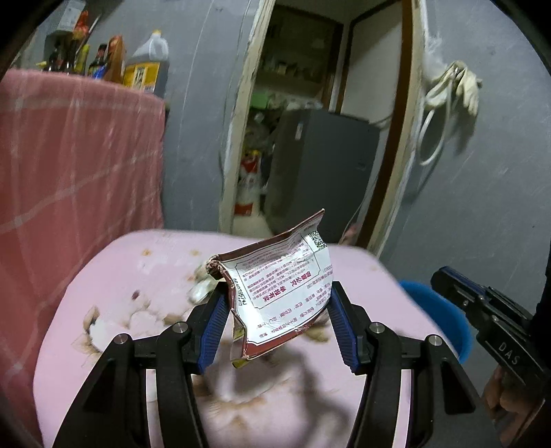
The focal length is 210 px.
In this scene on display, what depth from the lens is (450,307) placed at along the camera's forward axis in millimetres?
372

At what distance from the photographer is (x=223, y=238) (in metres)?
0.330

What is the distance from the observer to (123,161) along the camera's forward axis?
30.1 cm

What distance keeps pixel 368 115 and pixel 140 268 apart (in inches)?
61.69

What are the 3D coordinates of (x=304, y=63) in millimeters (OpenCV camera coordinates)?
(258, -1597, 1511)

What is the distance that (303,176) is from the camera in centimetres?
110.2

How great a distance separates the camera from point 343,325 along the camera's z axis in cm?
8.5

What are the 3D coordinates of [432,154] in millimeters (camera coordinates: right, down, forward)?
(675, -338, 687)

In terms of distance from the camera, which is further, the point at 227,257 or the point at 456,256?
the point at 456,256

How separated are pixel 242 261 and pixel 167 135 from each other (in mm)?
638

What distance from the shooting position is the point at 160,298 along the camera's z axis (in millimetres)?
189

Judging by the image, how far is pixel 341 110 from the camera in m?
1.579

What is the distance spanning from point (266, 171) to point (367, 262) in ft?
4.689

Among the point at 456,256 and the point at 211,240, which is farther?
the point at 456,256

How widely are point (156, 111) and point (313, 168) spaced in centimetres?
85.7

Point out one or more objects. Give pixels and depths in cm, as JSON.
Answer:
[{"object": "pink table", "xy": [145, 276], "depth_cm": 20.8}]

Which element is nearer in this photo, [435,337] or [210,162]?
[435,337]

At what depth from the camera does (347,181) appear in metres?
1.184
